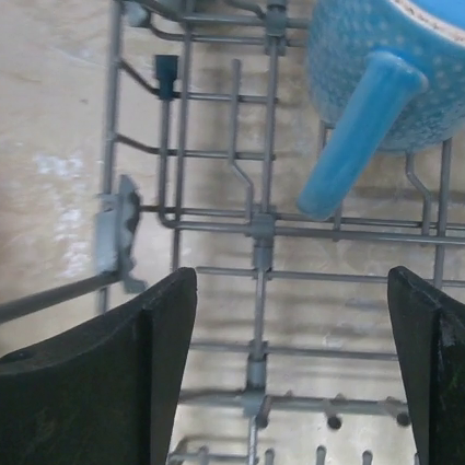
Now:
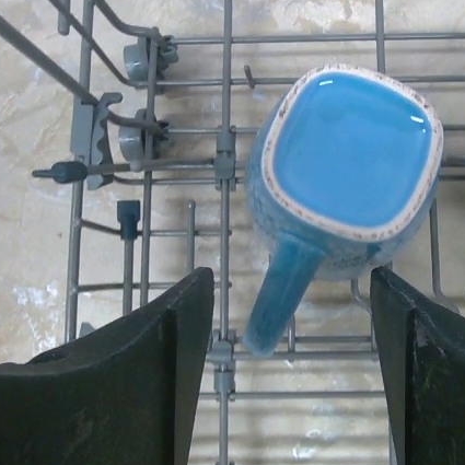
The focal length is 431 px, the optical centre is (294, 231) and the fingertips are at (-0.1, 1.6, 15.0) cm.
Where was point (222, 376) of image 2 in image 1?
[261, 252]
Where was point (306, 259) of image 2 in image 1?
[399, 86]
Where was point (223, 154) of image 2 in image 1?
[275, 9]
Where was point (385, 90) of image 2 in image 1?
out of view
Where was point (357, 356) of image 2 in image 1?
[400, 246]
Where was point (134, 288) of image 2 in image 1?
[169, 154]
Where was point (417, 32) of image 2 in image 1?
out of view
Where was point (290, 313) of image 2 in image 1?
[361, 167]
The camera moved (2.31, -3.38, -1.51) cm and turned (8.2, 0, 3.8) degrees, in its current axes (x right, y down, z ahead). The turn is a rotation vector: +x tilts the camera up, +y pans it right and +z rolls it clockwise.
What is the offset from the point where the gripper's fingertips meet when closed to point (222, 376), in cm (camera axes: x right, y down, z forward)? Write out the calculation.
Match in image 1: (261, 252)
Lens distortion: small
With the camera's turn undone = (261, 252) rotated by (-8.2, 0, -3.8) degrees = (264, 317)
Disparity in y = 317 - 376 = -59 px
Pixels from centre = 317 - 231 = 86 px
Depth = (focal length × move down - pixels from centre × move ahead) / disparity = (431 × (-3.38) - 86 × (-1.51)) / (-59) = (-1456.78 - (-129.86)) / (-59) = -1326.92 / (-59) = 22.5 cm
Right of the camera = (x - centre x) × depth / focal length = (222 - 294) × 22.5 / 431 = -3.8 cm
Down from the camera = (y - centre y) × depth / focal length = (376 - 231) × 22.5 / 431 = 7.6 cm
From the fingertips = (right, down, depth) - fingertips = (-3.8, 7.6, 22.5) - (-0.1, 1.6, 15.0) = (-3.7, 6.0, 7.5) cm
Would closing now pinch that exact spot? no
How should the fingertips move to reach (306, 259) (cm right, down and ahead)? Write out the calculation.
Match in image 1: (399, 86)
Lens distortion: small
With the camera's turn undone = (399, 86) rotated by (-8.2, 0, -3.8) degrees = (388, 146)
Disparity in y = 146 - 259 = -113 px
Pixels from centre = 146 - 231 = -85 px
Depth = (focal length × move down - pixels from centre × move ahead) / disparity = (431 × (-3.38) - (-85) × (-1.51)) / (-113) = (-1456.78 - 128.35) / (-113) = -1585.13 / (-113) = 14.0 cm
Right of the camera = (x - centre x) × depth / focal length = (306 - 294) × 14.0 / 431 = 0.4 cm
Down from the camera = (y - centre y) × depth / focal length = (259 - 231) × 14.0 / 431 = 0.9 cm
From the fingertips = (right, down, depth) - fingertips = (0.4, 0.9, 14.0) - (-0.1, 1.6, 15.0) = (0.5, -0.7, -1.0) cm
Would closing now pinch that exact spot? maybe
